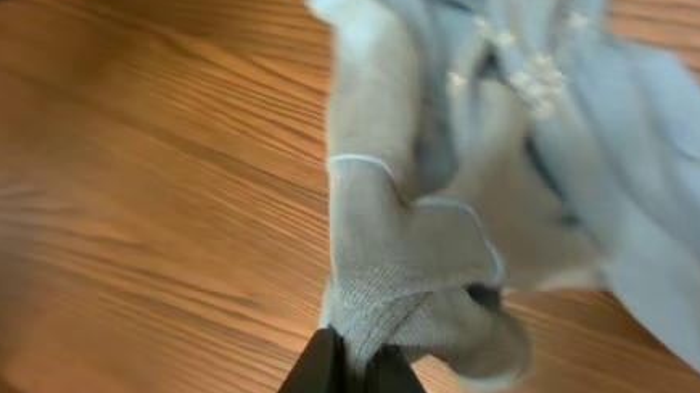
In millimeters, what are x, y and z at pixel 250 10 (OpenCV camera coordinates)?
(-69, -129, 356)

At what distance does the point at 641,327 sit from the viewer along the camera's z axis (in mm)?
282

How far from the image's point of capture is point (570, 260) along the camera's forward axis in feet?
0.916

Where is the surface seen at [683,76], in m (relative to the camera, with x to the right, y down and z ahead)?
(0.169, -0.061, 0.259)

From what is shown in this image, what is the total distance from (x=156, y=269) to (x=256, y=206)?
0.344 ft

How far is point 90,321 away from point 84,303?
0.051ft

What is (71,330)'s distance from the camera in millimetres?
448

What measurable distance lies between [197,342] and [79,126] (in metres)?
0.201

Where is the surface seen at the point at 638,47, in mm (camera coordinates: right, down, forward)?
(151, -78, 267)

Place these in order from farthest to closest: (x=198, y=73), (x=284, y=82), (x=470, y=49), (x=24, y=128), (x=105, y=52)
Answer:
(x=24, y=128) > (x=105, y=52) > (x=198, y=73) > (x=284, y=82) > (x=470, y=49)

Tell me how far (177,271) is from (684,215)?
331 millimetres

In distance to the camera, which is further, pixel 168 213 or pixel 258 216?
pixel 168 213

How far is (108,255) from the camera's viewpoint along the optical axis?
425 mm

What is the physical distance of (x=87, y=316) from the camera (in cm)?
43.9

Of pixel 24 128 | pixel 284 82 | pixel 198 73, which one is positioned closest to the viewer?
pixel 284 82

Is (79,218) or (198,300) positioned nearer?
(198,300)

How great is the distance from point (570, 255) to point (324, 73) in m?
0.185

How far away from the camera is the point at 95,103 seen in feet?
1.367

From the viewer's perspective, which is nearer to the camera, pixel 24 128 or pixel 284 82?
pixel 284 82

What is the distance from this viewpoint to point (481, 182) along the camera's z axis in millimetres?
272

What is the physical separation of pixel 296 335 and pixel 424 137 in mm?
169

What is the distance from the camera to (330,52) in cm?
33.6

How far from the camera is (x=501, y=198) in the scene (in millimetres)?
276
